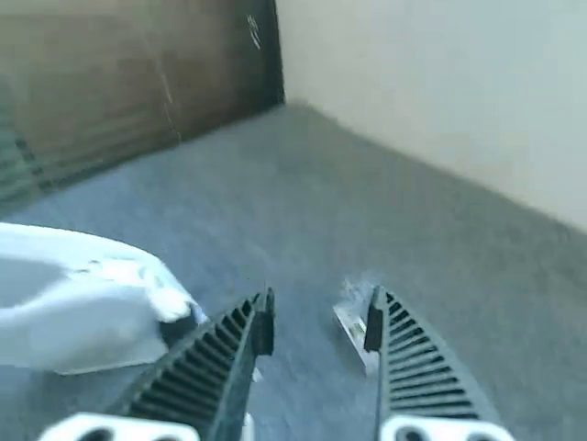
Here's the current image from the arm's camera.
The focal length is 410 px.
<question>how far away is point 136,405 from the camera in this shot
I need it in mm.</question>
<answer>79mm</answer>
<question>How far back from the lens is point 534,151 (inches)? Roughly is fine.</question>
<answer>17in</answer>
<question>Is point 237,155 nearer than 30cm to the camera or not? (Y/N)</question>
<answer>N</answer>
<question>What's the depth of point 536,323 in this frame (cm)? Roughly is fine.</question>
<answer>33cm</answer>
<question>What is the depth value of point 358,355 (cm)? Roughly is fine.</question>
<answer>32cm</answer>
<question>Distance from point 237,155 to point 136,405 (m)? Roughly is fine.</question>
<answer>0.52m</answer>
